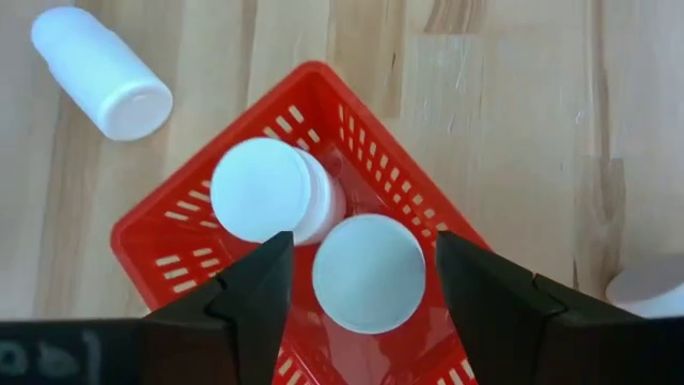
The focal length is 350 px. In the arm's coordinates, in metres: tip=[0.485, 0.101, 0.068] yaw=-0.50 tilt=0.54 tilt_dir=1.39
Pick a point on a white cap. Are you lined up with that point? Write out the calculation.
White cap: at (369, 262)
Where the gripper would land: (373, 249)
Offset right in the picture ~ -0.002 m
Offset up in the picture ~ -0.003 m
Picture right, in the arm's axes = (cos(yaw), sin(yaw)) = (cos(-0.50), sin(-0.50)) = (0.878, -0.479)
Picture up, in the arm's axes = (-sin(yaw), cos(yaw)) = (0.479, 0.878)
Move = offset right * picture right + offset up * picture up = -0.002 * (0.878, -0.479) + (-0.003) * (0.479, 0.878) = (-0.003, -0.002) m
Target = tip + move = (0.485, 0.101) + (-0.003, -0.002) = (0.482, 0.099) m
Length of the move = sqrt((-0.003)**2 + (-0.002)**2) = 0.004 m
Lined up (within 0.02 m)? 0.004 < 0.02, so yes
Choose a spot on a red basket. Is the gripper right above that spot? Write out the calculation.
Red basket: at (174, 247)
Where the gripper would land: (373, 249)
Offset right in the picture ~ -0.095 m
Offset up in the picture ~ 0.001 m
Picture right, in the arm's axes = (cos(yaw), sin(yaw)) = (cos(-0.50), sin(-0.50)) = (0.878, -0.479)
Picture up, in the arm's axes = (-sin(yaw), cos(yaw)) = (0.479, 0.878)
Move = offset right * picture right + offset up * picture up = -0.095 * (0.878, -0.479) + 0.001 * (0.479, 0.878) = (-0.083, 0.046) m
Target = tip + move = (0.485, 0.101) + (-0.083, 0.046) = (0.402, 0.147) m
Length of the move = sqrt((-0.083)**2 + 0.046**2) = 0.095 m
Lined up (within 0.02 m)? 0.095 >= 0.02, so no
